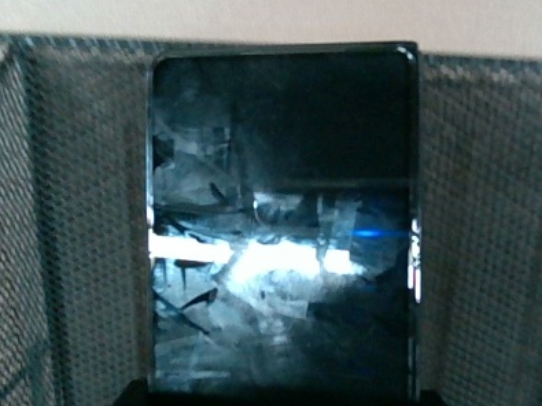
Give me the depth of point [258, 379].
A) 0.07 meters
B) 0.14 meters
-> B) 0.14 meters
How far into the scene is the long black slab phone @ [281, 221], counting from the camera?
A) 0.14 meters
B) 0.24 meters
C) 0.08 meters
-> A) 0.14 meters
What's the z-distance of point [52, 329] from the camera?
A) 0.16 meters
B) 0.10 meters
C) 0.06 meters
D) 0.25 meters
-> D) 0.25 meters
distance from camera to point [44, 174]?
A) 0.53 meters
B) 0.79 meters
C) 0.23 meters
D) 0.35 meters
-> C) 0.23 meters
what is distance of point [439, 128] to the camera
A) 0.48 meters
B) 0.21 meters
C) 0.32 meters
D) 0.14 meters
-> B) 0.21 meters
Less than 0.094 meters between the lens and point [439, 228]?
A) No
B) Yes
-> A) No
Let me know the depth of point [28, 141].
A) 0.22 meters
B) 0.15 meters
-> A) 0.22 meters
